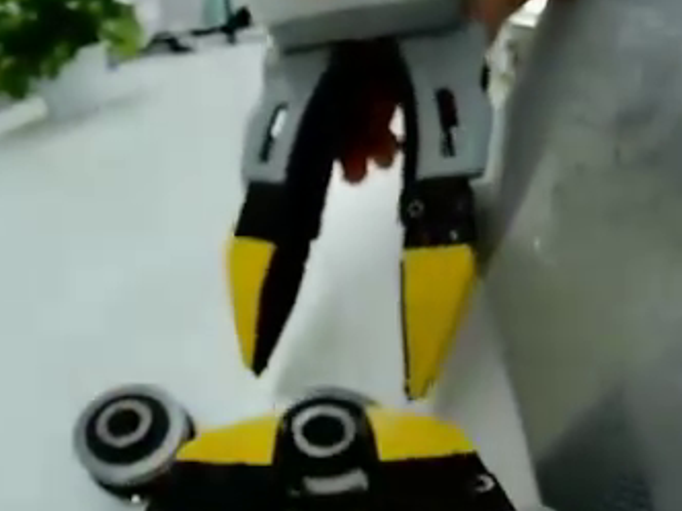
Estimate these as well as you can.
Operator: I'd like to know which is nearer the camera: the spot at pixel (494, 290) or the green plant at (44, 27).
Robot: the spot at pixel (494, 290)
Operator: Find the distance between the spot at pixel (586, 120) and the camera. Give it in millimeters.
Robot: 196 mm
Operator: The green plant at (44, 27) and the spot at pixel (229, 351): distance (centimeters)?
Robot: 70.7 cm
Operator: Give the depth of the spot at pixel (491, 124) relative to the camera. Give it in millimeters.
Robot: 135 mm
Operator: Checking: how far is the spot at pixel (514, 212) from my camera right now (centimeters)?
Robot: 24.2 cm
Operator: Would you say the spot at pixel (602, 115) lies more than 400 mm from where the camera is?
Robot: no
